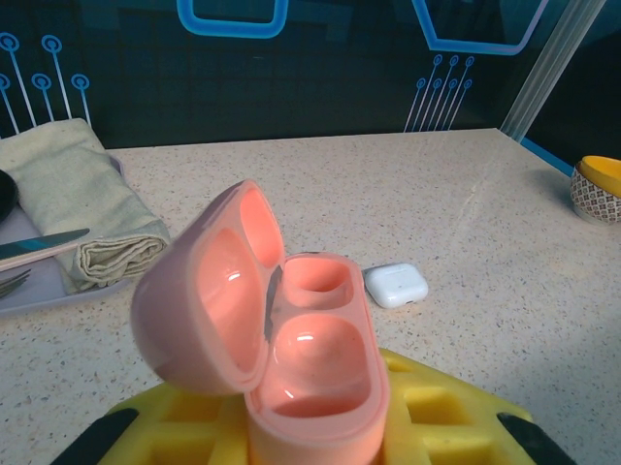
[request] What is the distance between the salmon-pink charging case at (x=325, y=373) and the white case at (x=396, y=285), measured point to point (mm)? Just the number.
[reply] 311
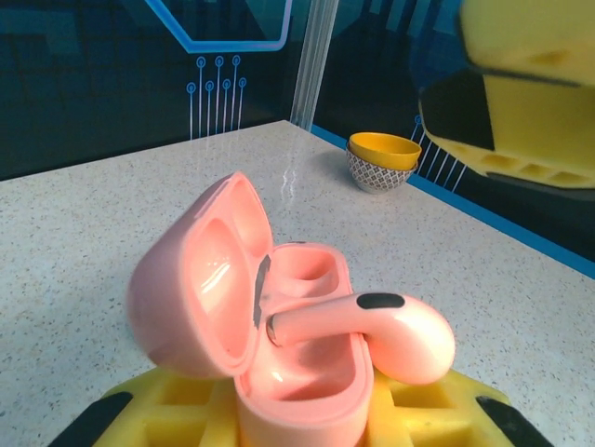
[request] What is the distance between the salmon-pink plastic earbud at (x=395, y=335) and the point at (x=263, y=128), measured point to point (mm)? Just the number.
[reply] 707
